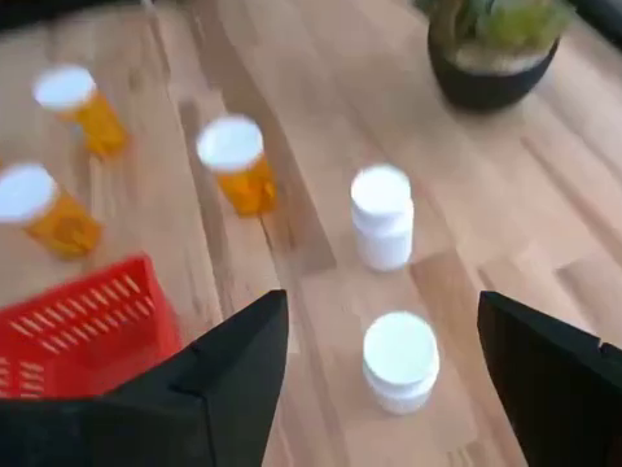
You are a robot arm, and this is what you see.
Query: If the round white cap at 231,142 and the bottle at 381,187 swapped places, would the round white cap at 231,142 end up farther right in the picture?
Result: Yes
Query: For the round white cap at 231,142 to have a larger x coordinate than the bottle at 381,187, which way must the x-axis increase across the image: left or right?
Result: Left
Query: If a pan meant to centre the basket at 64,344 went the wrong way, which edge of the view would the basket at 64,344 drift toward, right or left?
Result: Left
